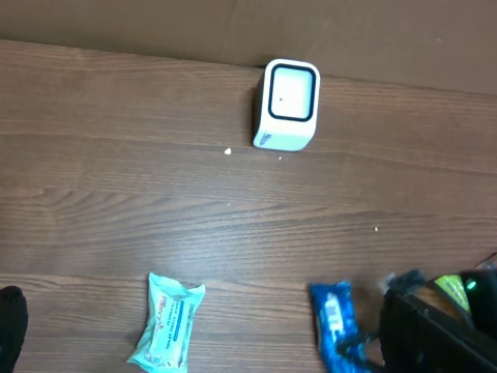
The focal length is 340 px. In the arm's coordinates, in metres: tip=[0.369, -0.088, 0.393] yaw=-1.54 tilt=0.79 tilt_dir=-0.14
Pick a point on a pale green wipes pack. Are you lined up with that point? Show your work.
Pale green wipes pack: pixel (159, 355)
Spot straight below the gripper: (149, 299)
Gap right in the picture ~ 0.016 m
Gap up in the picture ~ -0.068 m
Picture right, in the arm's axes = (cos(yaw), sin(yaw)) = (cos(-1.54), sin(-1.54)) = (0.031, -1.000)
Picture up, in the arm's axes = (-sin(yaw), cos(yaw)) = (1.000, 0.031)
Move = gap right * picture right + gap up * picture up = 0.016 * (0.031, -1.000) + (-0.068) * (1.000, 0.031) = (-0.068, -0.018) m
New position = tip + move = (0.369, -0.088) + (-0.068, -0.018) = (0.301, -0.106) m
Distance to move = sqrt((-0.068)**2 + (-0.018)**2) = 0.070 m
Lined up (within 0.02 m)? 0.070 >= 0.02, so no
